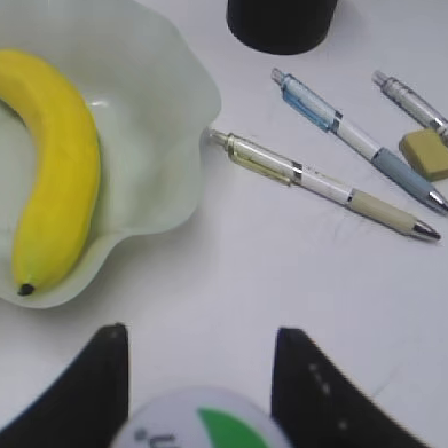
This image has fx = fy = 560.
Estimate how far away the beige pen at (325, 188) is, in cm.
32.8
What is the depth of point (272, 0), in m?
0.377
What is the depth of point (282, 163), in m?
0.338
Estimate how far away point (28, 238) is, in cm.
25.3
